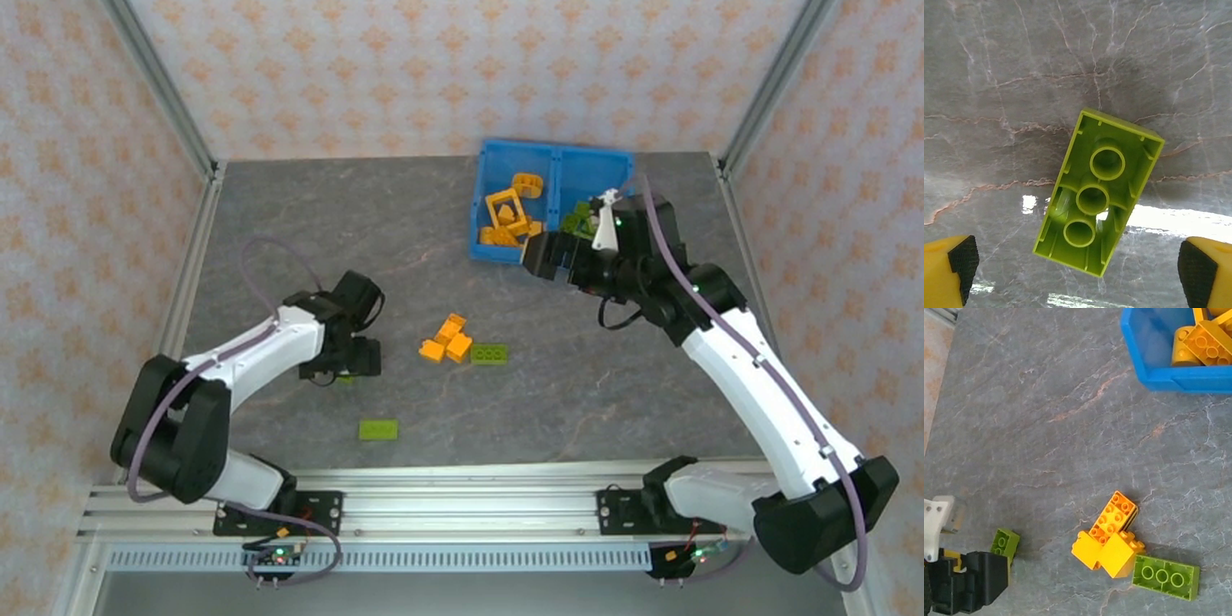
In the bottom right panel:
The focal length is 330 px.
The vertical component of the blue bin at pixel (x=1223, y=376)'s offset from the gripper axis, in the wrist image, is 0.002m up.
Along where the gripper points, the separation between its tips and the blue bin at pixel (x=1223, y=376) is 0.243m.
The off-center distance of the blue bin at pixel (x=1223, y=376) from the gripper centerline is 0.124m right.
